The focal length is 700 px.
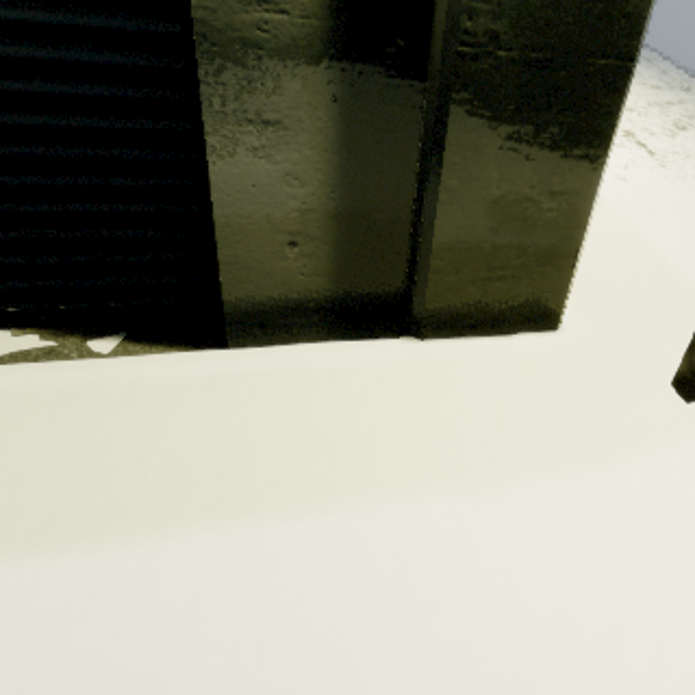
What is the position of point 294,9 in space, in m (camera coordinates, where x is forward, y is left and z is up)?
(3.28, 0.17, 1.35)

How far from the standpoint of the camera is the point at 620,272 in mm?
4982

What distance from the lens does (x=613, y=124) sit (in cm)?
358

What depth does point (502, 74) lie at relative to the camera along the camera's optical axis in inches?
132

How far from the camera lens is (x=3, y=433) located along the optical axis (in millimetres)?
3387

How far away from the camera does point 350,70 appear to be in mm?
3451

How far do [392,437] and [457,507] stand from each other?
53 cm

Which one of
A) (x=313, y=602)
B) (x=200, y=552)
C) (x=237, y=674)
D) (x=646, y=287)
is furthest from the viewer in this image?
(x=646, y=287)

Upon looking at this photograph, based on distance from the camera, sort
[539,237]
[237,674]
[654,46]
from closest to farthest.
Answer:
[237,674] < [539,237] < [654,46]

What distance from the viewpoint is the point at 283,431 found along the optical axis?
3.47 meters

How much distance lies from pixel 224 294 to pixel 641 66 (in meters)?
8.05

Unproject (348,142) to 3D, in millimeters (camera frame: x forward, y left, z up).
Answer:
(3632, -45, 944)

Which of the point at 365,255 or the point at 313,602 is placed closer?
the point at 313,602

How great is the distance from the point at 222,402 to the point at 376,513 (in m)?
1.02

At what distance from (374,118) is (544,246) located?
1121 mm

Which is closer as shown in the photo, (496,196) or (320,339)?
(496,196)

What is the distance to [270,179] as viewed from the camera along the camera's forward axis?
3.67m

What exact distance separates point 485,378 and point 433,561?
1.34 metres

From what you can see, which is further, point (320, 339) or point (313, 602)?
point (320, 339)

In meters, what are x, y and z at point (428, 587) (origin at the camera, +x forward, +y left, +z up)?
(2.73, -0.33, -0.99)

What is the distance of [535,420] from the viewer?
3593 mm

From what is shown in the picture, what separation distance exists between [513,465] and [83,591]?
192 cm

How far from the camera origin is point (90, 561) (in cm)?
283
